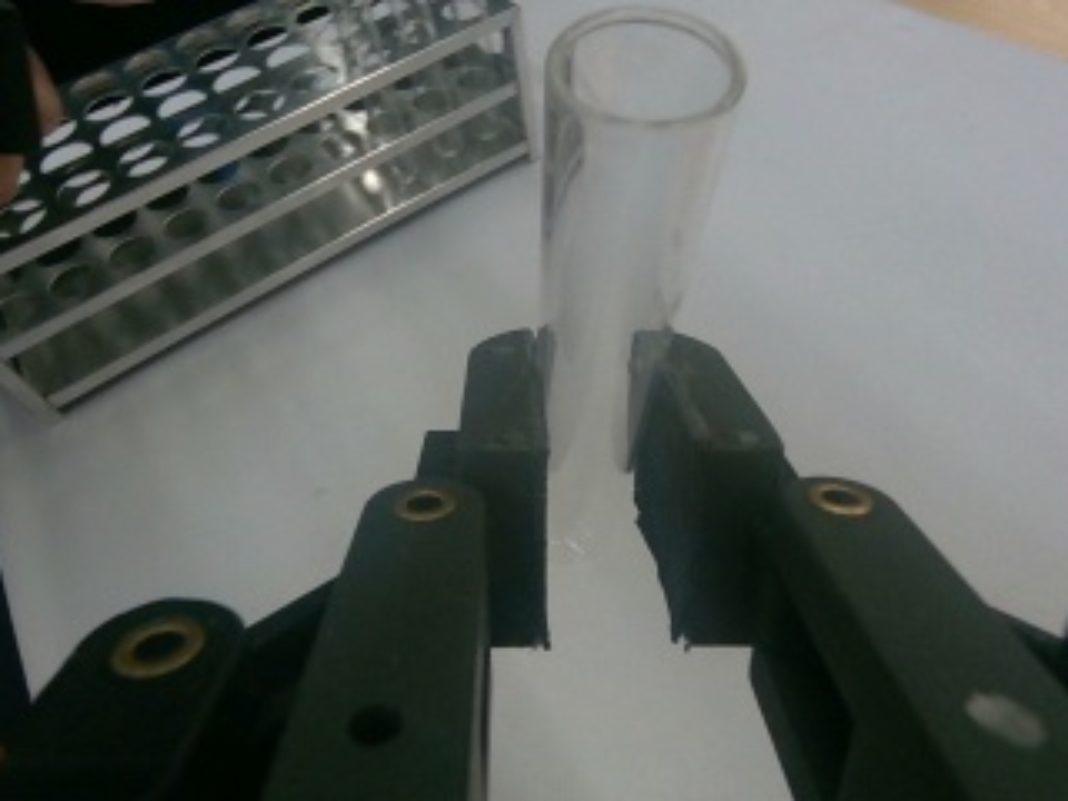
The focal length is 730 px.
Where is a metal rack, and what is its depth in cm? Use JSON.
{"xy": [278, 131], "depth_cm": 26.8}
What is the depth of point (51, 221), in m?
0.245
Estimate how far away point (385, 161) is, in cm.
32.5
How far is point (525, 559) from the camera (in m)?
0.082
